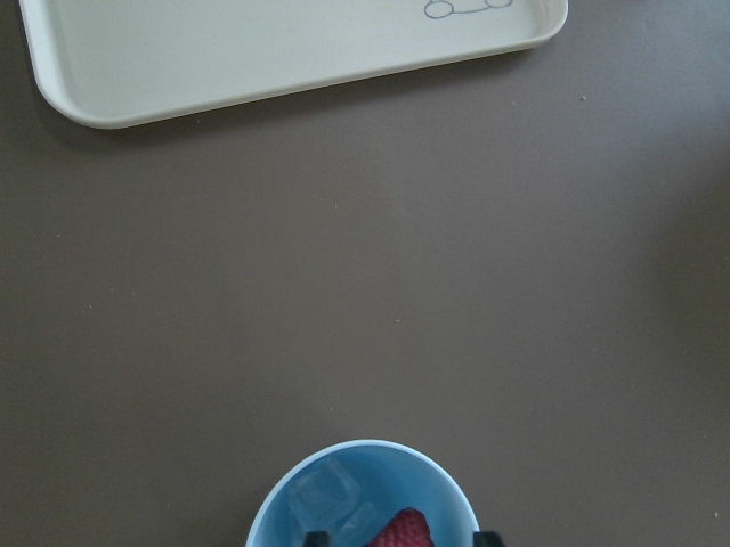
Q1. Looking at this photo, what's the depth of the spot at (x=316, y=434)? Tell me briefly.
A1. 253 millimeters, roughly.

Q2. The spot at (x=389, y=344) and the spot at (x=610, y=122): which is further from the camera? Tell me briefly.
A2. The spot at (x=610, y=122), I'd say.

Q3. Along the viewing direction, how far away is the spot at (x=186, y=359)? Tell me briefly.
A3. Roughly 252 millimeters from the viewpoint.

Q4. the depth at the spot at (x=160, y=372)? Tell me briefly.
A4. Looks like 249 millimeters.

Q5. What is the distance between the spot at (x=297, y=333) and the spot at (x=610, y=122), measured point to point? Tell me briefly.
A5. Around 230 millimeters, point to point.

